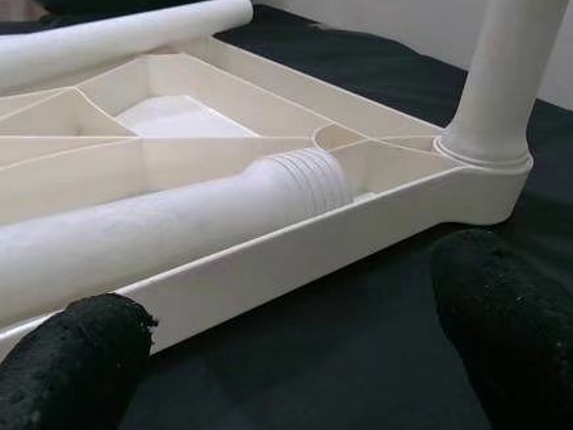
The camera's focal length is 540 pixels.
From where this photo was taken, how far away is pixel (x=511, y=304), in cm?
7.5 centimeters or so.
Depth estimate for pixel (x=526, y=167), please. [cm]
Pixel (x=526, y=167) sits about 29.3 centimeters away.
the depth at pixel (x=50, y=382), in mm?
That's 66 millimeters.
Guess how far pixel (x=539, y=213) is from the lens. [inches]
It's about 12.3 inches away.
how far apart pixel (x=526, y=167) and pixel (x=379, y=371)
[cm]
15.8 centimeters
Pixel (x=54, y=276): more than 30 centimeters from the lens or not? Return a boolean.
False
